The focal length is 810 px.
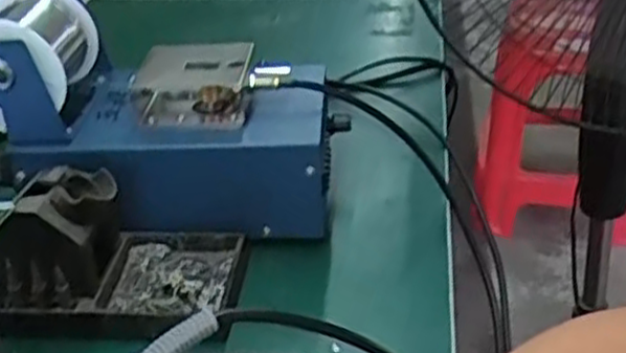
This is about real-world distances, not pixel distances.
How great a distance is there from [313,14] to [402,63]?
192mm

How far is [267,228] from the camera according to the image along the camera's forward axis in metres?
0.480

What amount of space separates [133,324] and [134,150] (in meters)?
0.098

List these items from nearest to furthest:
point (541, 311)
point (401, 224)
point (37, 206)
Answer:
point (37, 206) < point (401, 224) < point (541, 311)

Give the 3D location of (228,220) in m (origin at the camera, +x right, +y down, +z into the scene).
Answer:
(-0.049, 0.026, 0.478)

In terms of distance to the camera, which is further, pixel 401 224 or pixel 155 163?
pixel 401 224

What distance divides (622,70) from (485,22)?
5.30 inches

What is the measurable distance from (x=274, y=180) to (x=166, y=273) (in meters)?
0.080

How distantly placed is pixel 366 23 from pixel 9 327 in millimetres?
525

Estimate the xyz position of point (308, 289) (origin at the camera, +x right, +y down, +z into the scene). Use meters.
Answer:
(-0.003, 0.066, 0.473)

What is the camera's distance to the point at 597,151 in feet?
2.514

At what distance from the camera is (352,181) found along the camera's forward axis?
1.941 feet

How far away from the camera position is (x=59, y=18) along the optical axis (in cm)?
49.1

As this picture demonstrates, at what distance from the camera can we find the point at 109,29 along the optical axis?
0.945 m

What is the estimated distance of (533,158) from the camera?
5.701 ft

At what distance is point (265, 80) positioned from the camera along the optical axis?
494 millimetres

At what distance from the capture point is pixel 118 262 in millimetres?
458

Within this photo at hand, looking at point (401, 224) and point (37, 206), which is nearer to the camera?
point (37, 206)

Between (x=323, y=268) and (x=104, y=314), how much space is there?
132mm

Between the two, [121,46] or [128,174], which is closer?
[128,174]

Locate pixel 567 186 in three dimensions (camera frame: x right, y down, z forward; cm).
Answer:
(57.2, 2.4, 180.8)

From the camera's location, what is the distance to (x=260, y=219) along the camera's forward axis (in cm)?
47.6

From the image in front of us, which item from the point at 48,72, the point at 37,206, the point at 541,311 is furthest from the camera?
the point at 541,311
